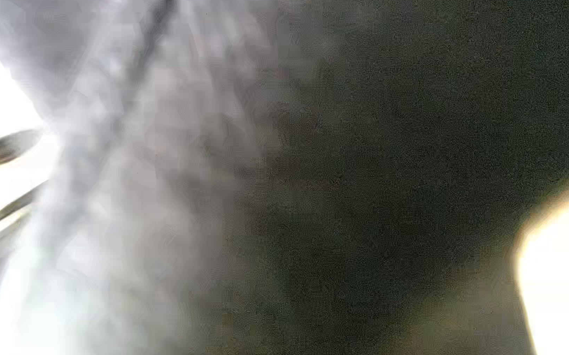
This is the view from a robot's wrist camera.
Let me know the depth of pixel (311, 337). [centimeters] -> 6.0 centimeters
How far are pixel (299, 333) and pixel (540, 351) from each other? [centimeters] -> 6.7 centimeters
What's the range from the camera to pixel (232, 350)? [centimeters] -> 5.7 centimeters
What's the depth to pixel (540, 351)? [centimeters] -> 7.1 centimeters
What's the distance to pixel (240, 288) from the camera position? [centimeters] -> 5.9 centimeters
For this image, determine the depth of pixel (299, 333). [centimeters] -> 6.0 centimeters
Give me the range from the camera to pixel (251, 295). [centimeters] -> 5.9 centimeters
